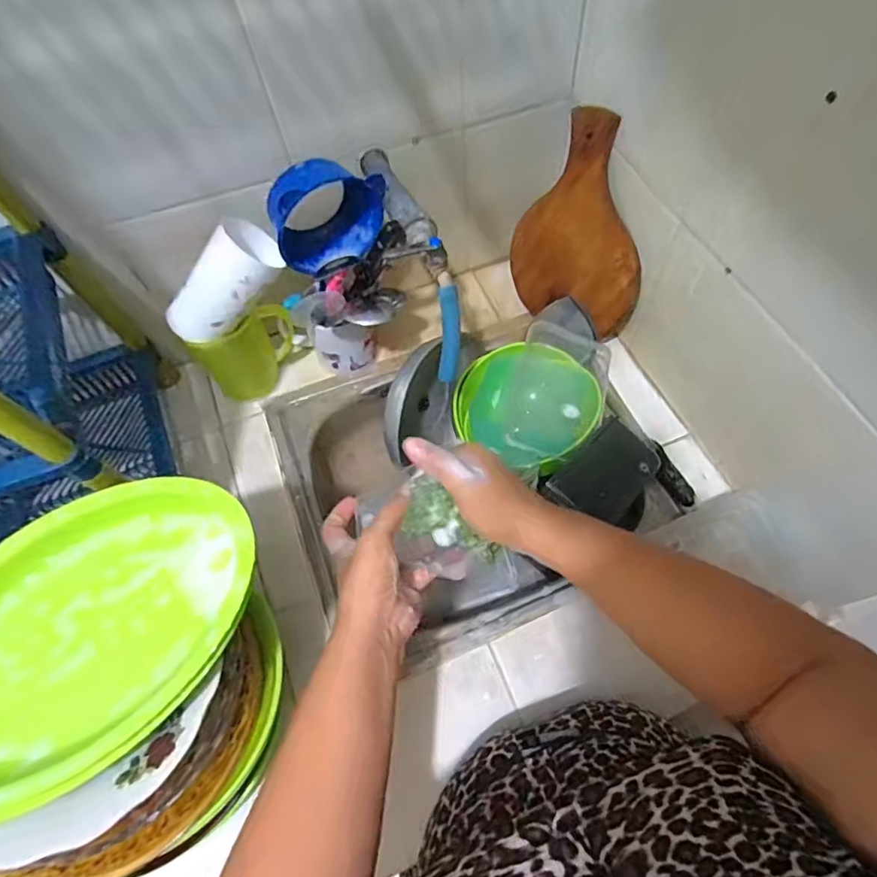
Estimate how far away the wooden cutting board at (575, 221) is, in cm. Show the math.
Endpoints: (576, 106), (608, 339)
Real size ≈ 29.0 cm
Apparent size = √((608 - 576)² + (339 - 106)²) = 235 px
Focal length ≈ 530 px
Distance from the camera = focal length × real size / apparent size = 530 × 29.0 / 235 = 65.4 cm
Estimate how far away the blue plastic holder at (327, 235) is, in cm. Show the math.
Endpoints: (266, 212), (384, 212)
Real size ≈ 12.4 cm
Apparent size = 384 - 266 = 118 px
Distance from the camera = focal length × real size / apparent size = 530 × 12.4 / 118 = 55.7 cm
